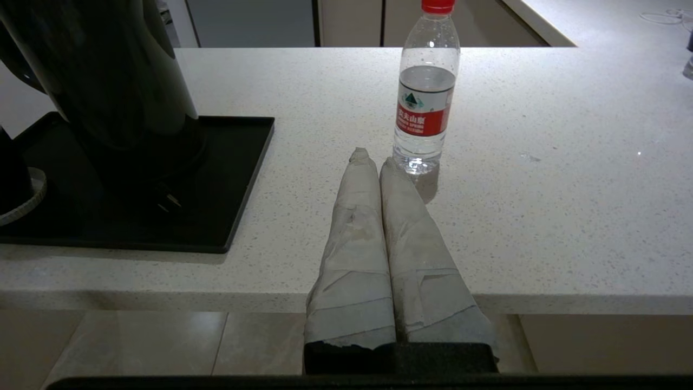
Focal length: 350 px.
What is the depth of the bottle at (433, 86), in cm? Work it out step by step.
Real span ≈ 5.8 cm
Endpoints: (399, 82), (453, 89)
Apparent span = √((453 − 399)² + (89 − 82)²) = 54 px
Distance from the camera = focal length × real span / apparent span = 350 × 5.8 / 54 = 37.6 cm
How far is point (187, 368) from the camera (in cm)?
109.8
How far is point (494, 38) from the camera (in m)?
1.16
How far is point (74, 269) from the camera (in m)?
0.35
